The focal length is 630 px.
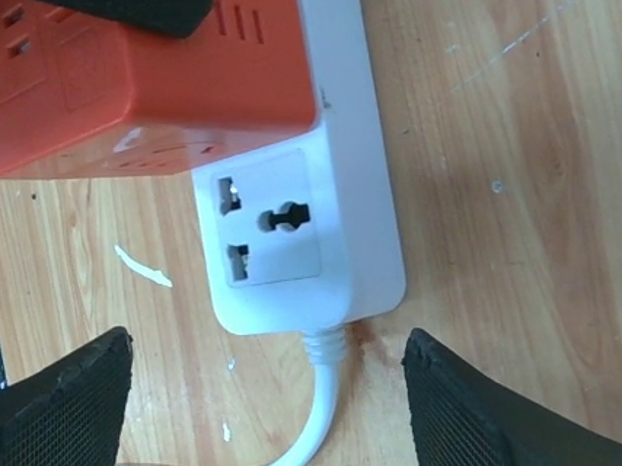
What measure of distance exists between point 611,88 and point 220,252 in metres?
0.109

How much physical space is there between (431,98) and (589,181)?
0.157 feet

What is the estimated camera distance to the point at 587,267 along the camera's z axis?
0.159m

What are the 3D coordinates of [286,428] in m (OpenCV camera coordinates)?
(-0.009, 0.067, 0.212)

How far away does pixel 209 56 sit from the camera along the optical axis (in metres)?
0.125

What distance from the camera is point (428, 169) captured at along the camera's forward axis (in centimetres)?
18.0

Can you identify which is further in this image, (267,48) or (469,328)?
(469,328)

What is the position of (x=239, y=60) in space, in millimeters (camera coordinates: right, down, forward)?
(-15, -36, 132)

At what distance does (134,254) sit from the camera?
246 millimetres

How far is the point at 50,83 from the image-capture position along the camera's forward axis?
0.406 ft

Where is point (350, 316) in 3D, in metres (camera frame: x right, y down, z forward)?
(0.010, 0.022, 0.164)

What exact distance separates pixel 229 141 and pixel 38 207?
0.534 feet

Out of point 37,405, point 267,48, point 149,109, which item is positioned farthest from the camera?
point 267,48

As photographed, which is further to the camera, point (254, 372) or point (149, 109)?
point (254, 372)

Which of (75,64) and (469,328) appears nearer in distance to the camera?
(75,64)

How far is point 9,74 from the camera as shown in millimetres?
131

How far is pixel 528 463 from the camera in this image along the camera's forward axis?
0.071 m

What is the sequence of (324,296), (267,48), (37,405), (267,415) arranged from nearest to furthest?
(37,405)
(267,48)
(324,296)
(267,415)

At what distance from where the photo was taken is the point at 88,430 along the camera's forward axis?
110 mm

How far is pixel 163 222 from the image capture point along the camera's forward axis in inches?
9.29

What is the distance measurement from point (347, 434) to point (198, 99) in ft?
0.404

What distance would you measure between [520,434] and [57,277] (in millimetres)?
236

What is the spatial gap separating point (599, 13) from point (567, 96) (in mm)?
20
